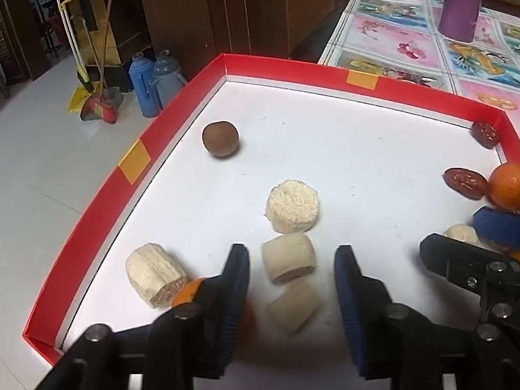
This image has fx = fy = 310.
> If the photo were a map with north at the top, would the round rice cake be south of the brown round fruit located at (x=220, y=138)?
yes
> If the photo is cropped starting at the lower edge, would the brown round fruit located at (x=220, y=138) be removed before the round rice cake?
no
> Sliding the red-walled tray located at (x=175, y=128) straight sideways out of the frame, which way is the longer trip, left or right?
right
